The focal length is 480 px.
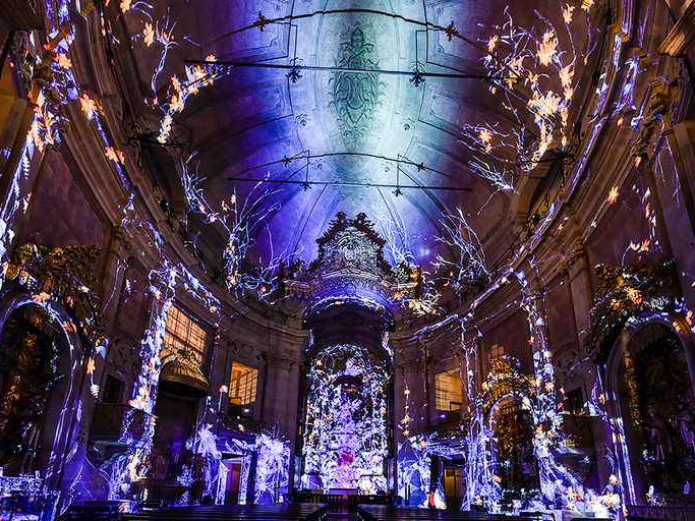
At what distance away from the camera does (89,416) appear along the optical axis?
9.82 meters

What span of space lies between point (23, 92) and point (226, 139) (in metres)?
8.71

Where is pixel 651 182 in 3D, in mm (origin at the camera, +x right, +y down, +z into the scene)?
(5251, -1343, 8295)

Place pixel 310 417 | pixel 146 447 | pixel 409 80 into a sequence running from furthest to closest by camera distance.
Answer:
pixel 310 417
pixel 409 80
pixel 146 447

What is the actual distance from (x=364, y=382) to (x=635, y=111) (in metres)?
22.4

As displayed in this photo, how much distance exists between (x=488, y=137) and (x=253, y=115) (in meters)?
7.54

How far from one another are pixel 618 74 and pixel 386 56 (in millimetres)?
7897

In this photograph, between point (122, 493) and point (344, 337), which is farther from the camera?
point (344, 337)

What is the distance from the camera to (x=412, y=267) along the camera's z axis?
21.1 m

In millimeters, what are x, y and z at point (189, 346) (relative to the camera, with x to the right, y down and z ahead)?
(-4936, 2694, 15257)

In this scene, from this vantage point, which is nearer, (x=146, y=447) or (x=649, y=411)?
(x=649, y=411)

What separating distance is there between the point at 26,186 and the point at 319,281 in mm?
14184

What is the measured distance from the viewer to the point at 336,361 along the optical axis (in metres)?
29.1

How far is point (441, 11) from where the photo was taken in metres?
13.6

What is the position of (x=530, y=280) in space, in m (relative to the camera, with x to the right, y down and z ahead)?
(5.17, 0.56, 13.62)

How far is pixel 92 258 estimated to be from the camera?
9.17m

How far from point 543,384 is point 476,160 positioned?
768 cm

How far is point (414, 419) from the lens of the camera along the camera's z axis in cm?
1911

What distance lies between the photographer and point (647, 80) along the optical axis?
805cm

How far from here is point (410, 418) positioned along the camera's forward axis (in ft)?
63.3

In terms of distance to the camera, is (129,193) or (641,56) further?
(129,193)

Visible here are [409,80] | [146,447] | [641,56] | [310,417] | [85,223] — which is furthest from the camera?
[310,417]

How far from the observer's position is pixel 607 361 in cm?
903
